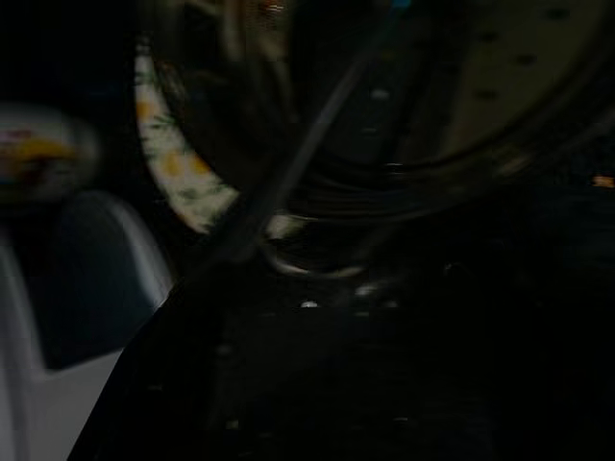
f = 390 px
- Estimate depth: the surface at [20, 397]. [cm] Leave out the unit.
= 18.6
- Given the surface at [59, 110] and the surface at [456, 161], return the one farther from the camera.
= surface at [59, 110]
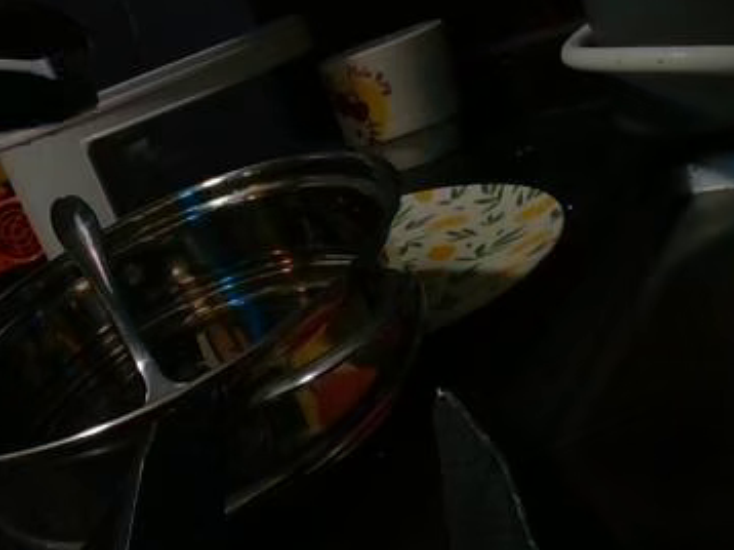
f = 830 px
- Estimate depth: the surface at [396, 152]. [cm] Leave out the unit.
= 54.5
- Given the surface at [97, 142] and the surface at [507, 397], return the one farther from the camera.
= surface at [97, 142]
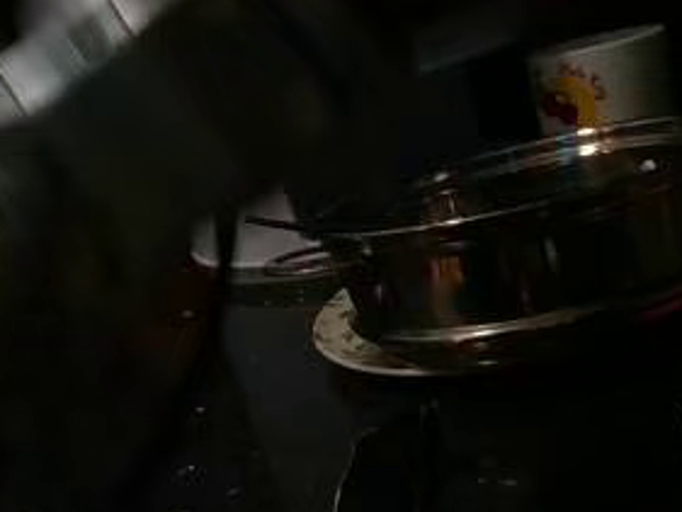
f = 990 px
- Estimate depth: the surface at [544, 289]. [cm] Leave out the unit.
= 33.1
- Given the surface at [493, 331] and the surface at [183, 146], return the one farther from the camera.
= surface at [493, 331]
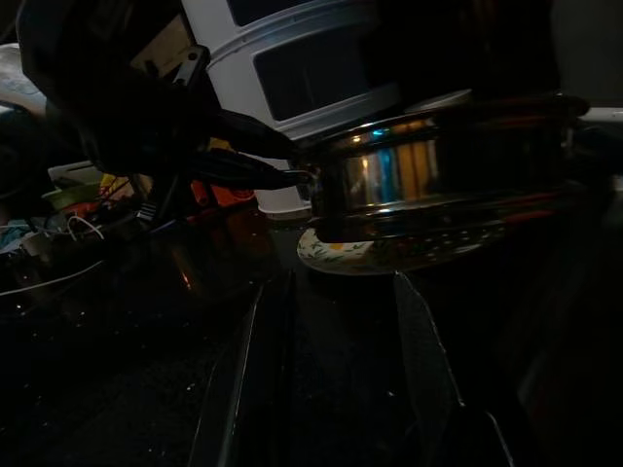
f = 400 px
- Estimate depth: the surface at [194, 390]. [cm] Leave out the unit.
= 22.0
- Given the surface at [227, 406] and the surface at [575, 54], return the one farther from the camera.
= surface at [575, 54]
